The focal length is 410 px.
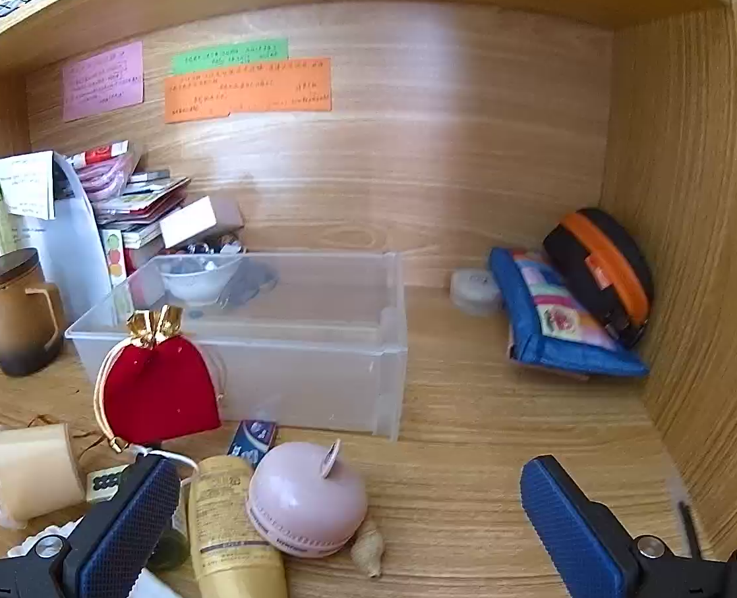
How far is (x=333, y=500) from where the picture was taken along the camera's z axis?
0.176 m

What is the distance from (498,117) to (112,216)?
43.3 centimetres

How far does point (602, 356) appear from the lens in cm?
29.6

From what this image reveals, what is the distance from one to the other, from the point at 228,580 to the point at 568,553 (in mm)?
154

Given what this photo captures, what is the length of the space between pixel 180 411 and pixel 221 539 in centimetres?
10.1

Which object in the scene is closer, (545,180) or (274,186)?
(545,180)

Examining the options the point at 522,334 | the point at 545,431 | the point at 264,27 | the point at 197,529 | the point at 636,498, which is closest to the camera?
the point at 197,529

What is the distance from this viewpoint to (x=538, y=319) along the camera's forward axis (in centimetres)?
31.6

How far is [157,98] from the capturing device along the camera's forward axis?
0.417 m

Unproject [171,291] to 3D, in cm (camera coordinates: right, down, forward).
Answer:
(-21.5, -1.3, 41.0)

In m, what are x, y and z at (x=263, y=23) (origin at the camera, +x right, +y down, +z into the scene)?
(-0.112, -0.317, 0.374)

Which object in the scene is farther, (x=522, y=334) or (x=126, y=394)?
(x=522, y=334)

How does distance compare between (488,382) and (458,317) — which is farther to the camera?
(458,317)

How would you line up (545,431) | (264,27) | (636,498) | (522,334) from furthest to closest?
(264,27) → (522,334) → (545,431) → (636,498)

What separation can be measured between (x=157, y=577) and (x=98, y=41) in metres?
0.555

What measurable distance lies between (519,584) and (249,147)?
48.6cm

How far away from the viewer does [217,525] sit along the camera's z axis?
174mm

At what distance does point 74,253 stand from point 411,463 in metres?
0.418

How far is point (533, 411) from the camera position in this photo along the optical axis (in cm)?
30.2

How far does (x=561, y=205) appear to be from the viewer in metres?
0.438

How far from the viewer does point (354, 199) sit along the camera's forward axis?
18.32 inches

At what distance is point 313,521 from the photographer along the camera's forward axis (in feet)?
0.552

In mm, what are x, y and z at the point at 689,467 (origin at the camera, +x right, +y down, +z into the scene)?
(249, 118, 220)
